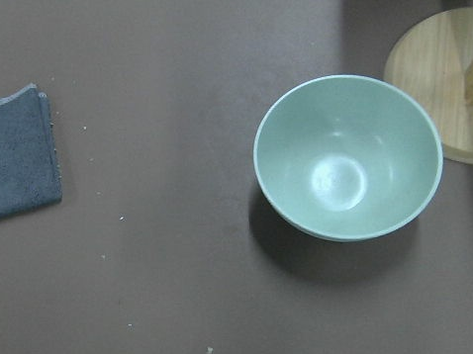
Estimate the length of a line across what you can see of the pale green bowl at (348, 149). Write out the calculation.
Actual size ≈ 13.1 cm
Opposite edges: (254, 158), (441, 158)
Apparent size = 441 - 254 = 187 px
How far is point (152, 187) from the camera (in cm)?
40.8
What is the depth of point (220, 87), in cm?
42.9
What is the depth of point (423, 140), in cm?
33.6
